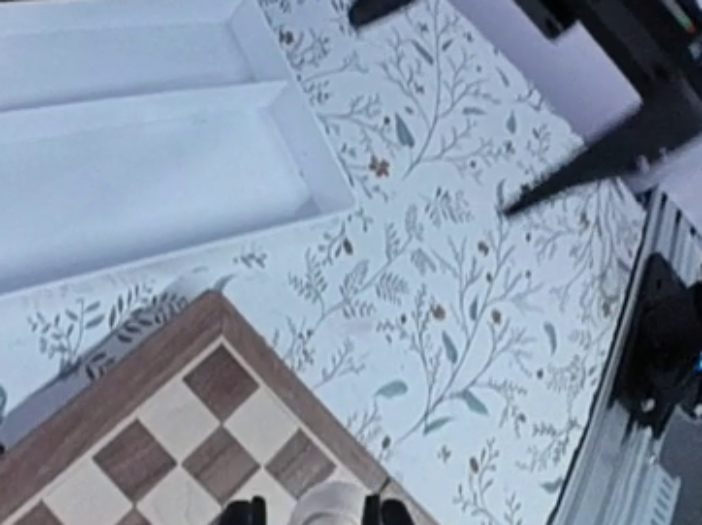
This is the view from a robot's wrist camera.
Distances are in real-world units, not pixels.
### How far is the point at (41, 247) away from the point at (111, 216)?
around 1.8 in

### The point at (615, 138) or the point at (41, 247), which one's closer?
the point at (615, 138)

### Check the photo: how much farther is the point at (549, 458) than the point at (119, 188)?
around 3.7 in

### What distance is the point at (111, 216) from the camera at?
around 14.0 in

